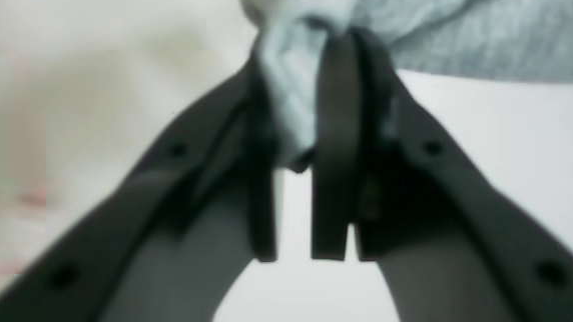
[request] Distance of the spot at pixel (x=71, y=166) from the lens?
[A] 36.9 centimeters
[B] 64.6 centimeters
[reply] A
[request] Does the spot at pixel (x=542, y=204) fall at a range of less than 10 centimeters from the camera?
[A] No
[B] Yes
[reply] A
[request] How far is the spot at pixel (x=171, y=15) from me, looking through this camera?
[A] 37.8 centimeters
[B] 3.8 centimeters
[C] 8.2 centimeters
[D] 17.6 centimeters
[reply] A
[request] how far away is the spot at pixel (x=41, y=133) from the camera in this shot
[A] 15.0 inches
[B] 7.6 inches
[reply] A
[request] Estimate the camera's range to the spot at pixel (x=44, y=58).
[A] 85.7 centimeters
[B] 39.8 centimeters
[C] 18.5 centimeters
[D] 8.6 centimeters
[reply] B
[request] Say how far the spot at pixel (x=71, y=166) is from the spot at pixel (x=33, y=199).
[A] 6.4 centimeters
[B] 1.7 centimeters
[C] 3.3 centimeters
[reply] C
